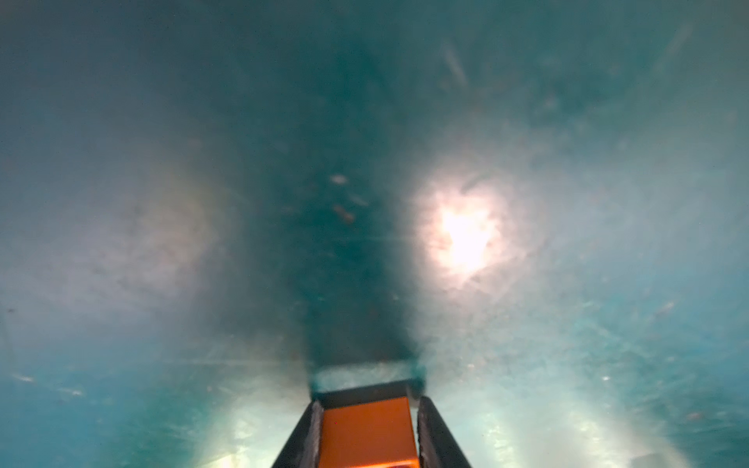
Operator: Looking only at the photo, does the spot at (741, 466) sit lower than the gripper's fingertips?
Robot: yes
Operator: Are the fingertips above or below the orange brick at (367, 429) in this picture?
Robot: above
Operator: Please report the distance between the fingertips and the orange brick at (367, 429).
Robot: approximately 10 mm
